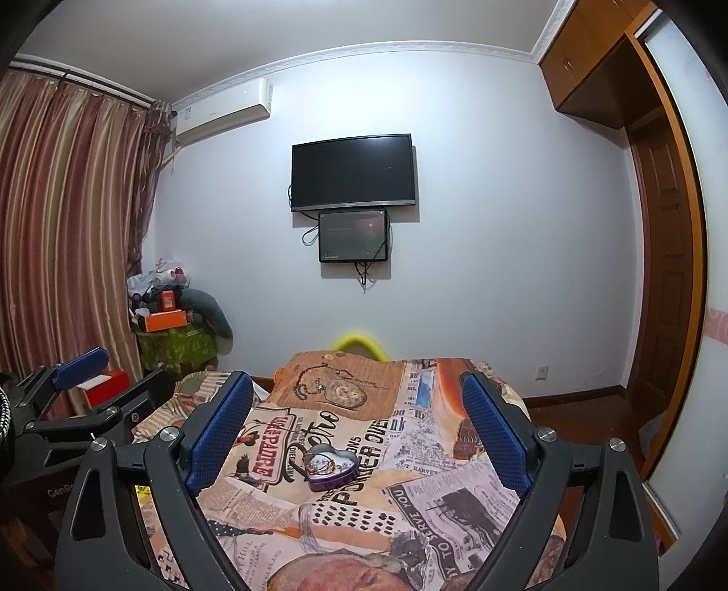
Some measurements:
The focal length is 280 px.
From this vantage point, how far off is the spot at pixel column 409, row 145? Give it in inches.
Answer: 55.6in
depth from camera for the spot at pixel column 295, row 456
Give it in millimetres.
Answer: 498mm
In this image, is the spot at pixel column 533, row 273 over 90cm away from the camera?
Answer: yes
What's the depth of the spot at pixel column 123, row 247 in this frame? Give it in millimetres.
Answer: 1505mm
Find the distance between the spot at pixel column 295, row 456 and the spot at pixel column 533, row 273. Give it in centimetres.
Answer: 159.5cm
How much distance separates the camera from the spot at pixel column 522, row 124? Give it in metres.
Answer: 1.310m
